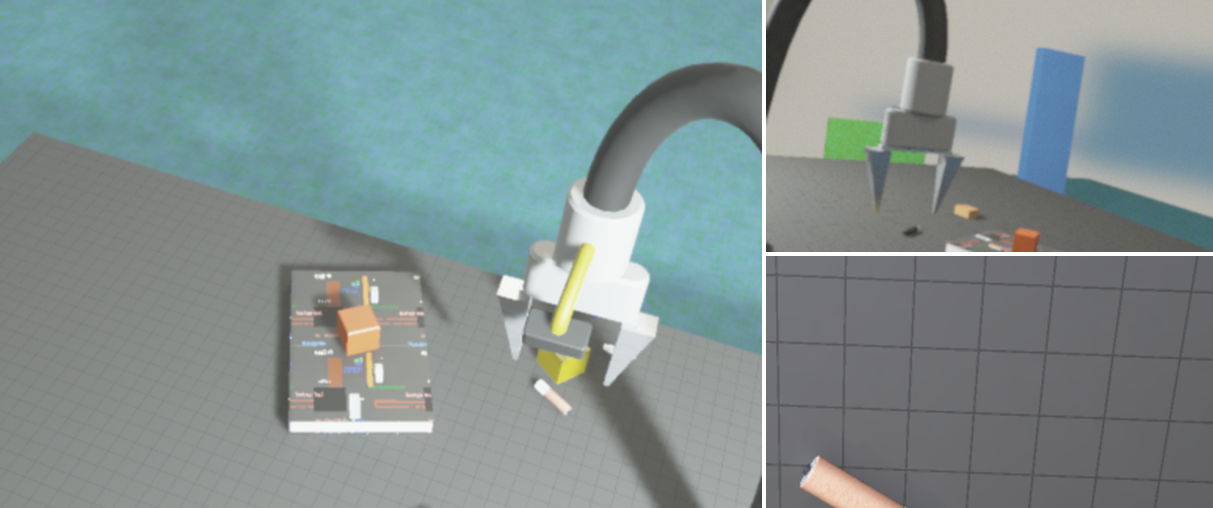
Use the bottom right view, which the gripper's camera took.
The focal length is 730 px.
Input: For this image, determine the depth of point (1140, 312).
[1] 35.6 cm [2] 20.8 cm
Output: 2
Input: For this image, determine the depth of point (1094, 350).
[1] 9.8 cm [2] 21.0 cm
Output: 2
Input: How far from point (769, 319) is point (1156, 356)?
[1] 10.9 cm [2] 52.3 cm [3] 23.8 cm [4] 5.0 cm
Output: 1
Input: Given 10 cm, is point (769, 319) nearer the camera than that?
[1] No [2] Yes
Output: 1
Input: How far away does point (1156, 356) sit from the point where this was shot?
[1] 5.9 cm [2] 11.2 cm [3] 21.3 cm
Output: 3
Input: Point (960, 414): more than 10 cm from the lens or not?
[1] Yes [2] No
Output: 1
Input: What's the camera's distance to point (989, 310)?
[1] 38.7 cm [2] 20.3 cm [3] 10.7 cm
Output: 2
Input: What is the depth value of point (864, 271)?
[1] 86.0 cm [2] 19.6 cm [3] 41.1 cm [4] 180.1 cm
Output: 2
